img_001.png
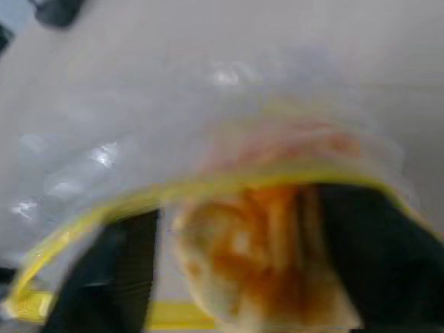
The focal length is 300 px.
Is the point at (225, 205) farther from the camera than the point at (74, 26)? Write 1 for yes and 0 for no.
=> 0
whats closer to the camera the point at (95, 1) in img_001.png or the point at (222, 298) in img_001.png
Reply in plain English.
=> In the depth comparison of the point at (95, 1) in img_001.png and the point at (222, 298) in img_001.png, the closer one is the point at (222, 298) in img_001.png.
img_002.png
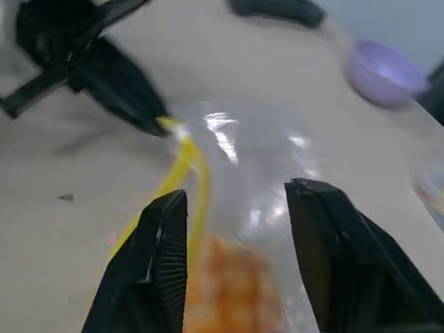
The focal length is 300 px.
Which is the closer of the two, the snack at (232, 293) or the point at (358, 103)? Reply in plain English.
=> The snack at (232, 293) and the point at (358, 103) differ in depth, and the closer of them is the snack at (232, 293).
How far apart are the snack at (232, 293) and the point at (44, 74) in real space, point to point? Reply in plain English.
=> The vector from the snack at (232, 293) to the point at (44, 74) has a length of 20.3 cm.
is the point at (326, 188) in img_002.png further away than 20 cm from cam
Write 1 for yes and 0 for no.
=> 0
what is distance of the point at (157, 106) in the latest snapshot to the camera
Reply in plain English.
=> The z-distance from the camera to the point at (157, 106) in the latest snapshot is 19.1 cm.
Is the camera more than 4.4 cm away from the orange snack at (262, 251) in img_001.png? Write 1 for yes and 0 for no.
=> 1
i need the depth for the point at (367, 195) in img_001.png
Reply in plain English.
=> The distance from the camera to the point at (367, 195) in img_001.png is 7.7 cm.
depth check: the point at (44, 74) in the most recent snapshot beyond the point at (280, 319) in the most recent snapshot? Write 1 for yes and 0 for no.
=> 0
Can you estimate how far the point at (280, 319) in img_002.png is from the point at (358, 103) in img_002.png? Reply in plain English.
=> A straight line from the point at (358, 103) in img_002.png to the point at (280, 319) in img_002.png would be 38.6 cm long.
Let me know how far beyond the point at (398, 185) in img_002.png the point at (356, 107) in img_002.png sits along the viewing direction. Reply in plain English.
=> How much farther the point at (356, 107) in img_002.png is than the point at (398, 185) in img_002.png from the camera: 9.1 cm.
